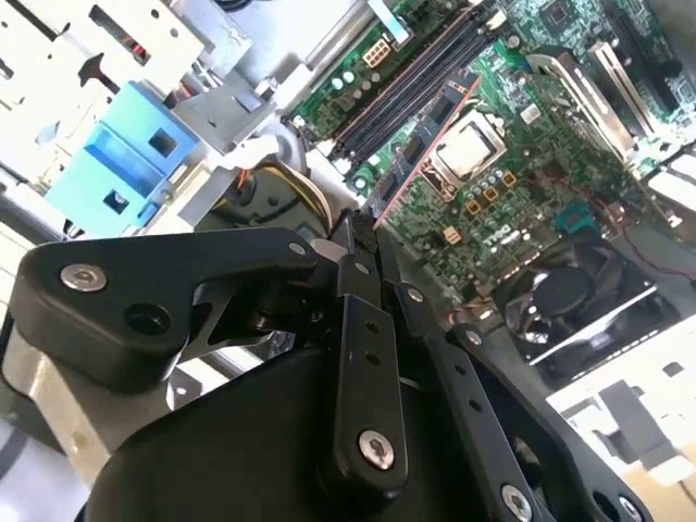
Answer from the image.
Query: I want to know how far the green motherboard at pixel column 544, row 164 is from the camera.
Result: The camera is 0.361 m from the green motherboard at pixel column 544, row 164.
Query: Distance of the spot at column 414, row 404 relative to the green motherboard at pixel column 544, row 164?
Result: I'd say 0.334 m.
Query: Is distance camera to the spot at column 414, row 404 smaller than 0.05 m? Return a boolean.
Result: false
Query: Need depth of the spot at column 306, row 22 from the camera.
Result: Depth: 0.329 m.
Query: How far away from the viewer does the spot at column 71, row 90 sit?
Result: Estimated at 0.203 m.
Query: How far away does the spot at column 33, row 312 sit from the point where this was shot?
Result: I'd say 0.064 m.
